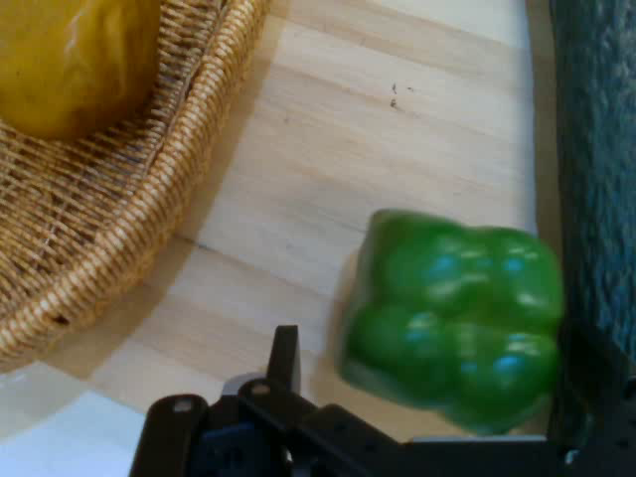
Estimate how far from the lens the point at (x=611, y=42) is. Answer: 23.6 cm
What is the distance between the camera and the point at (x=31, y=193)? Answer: 26.2 cm
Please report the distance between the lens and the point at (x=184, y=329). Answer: 24.1 cm
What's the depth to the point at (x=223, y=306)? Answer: 24.3 cm
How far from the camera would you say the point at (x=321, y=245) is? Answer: 25.0 cm
